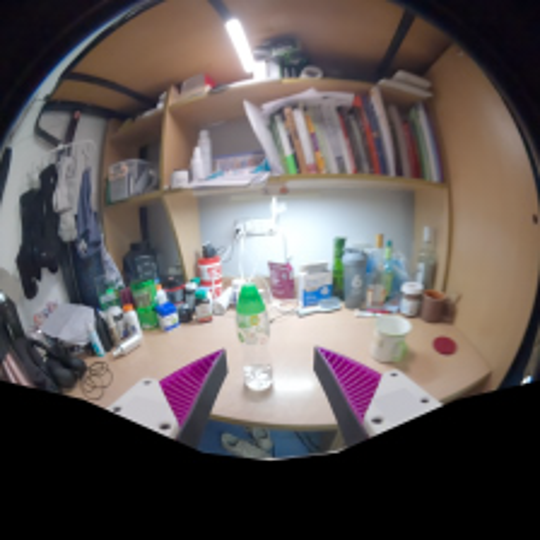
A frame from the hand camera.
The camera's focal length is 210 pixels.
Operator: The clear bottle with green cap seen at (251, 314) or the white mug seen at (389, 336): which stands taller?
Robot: Of the clear bottle with green cap seen at (251, 314) and the white mug seen at (389, 336), the clear bottle with green cap is taller.
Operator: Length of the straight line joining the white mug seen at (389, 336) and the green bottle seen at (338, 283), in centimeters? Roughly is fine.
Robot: distance from the white mug seen at (389, 336) to the green bottle seen at (338, 283) is roughly 41 centimeters
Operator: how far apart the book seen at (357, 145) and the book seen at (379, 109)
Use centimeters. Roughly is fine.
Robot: Measured in 3D, the distance from the book seen at (357, 145) to the book seen at (379, 109) is 16 centimeters.
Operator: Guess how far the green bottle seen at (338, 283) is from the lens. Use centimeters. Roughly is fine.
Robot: Relative to the camera, the green bottle seen at (338, 283) sits at a depth of 80 centimeters.
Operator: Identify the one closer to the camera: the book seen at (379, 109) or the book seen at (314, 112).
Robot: For the book seen at (379, 109) versus the book seen at (314, 112), closer to the camera is the book seen at (379, 109).
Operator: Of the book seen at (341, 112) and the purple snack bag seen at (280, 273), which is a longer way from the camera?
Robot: In terms of distance to the camera, between the book seen at (341, 112) and the purple snack bag seen at (280, 273) the larger belongs to the purple snack bag.
